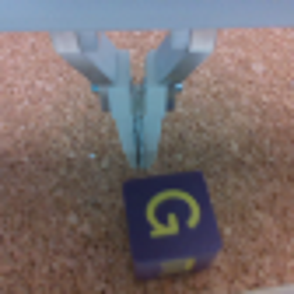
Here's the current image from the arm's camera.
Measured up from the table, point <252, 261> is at 0.0 in.
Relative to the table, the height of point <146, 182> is 1.4 in.
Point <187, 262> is 0.9 in above the table.
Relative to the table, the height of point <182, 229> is 1.3 in.
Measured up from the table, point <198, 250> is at 1.3 in.
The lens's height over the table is 6.8 in.
